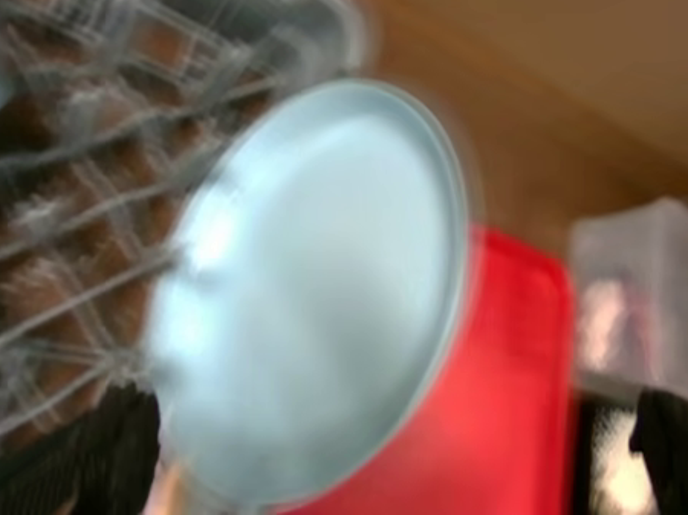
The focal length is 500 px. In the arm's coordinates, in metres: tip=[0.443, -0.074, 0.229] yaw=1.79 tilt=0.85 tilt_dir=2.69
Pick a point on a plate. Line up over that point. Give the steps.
Plate: at (305, 310)
Spot straight below the gripper: (183, 360)
Error right in the picture ≈ 0.039 m
Error up in the picture ≈ 0.024 m
Picture right, in the arm's axes = (cos(yaw), sin(yaw)) = (cos(1.79), sin(1.79)) = (-0.217, 0.976)
Picture up, in the arm's axes = (-sin(yaw), cos(yaw)) = (-0.976, -0.217)
Move = error right * picture right + error up * picture up = 0.039 * (-0.217, 0.976) + 0.024 * (-0.976, -0.217) = (-0.032, 0.033) m
Target = tip + move = (0.443, -0.074) + (-0.032, 0.033) = (0.411, -0.041) m
Length of the move = sqrt((-0.032)^2 + 0.033^2) = 0.046 m
Lined up to begin with (within 0.02 m)? 0.046 >= 0.02, so no
